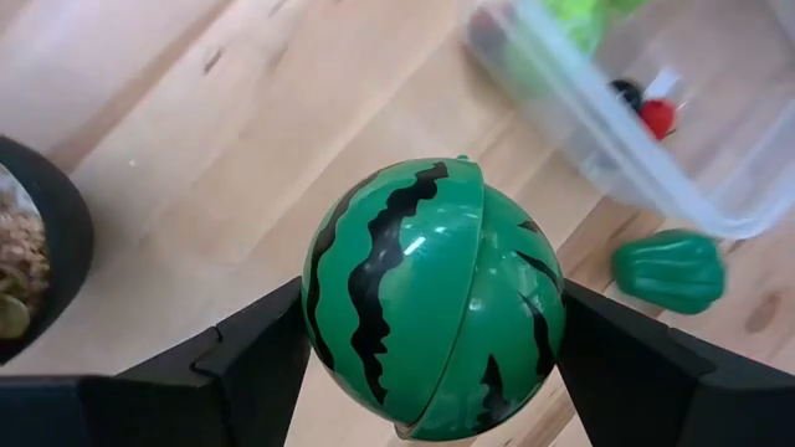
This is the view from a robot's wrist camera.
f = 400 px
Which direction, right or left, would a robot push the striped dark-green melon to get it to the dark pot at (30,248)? left
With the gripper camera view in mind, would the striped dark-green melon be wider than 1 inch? Yes.
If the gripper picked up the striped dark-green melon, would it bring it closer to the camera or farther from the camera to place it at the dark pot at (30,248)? farther
